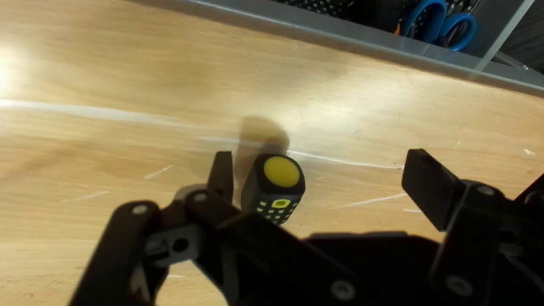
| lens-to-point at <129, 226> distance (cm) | 9.2 |
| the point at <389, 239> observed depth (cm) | 9.1 |
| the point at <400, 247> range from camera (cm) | 8.7 |
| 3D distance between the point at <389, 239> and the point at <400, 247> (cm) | 0.4 |
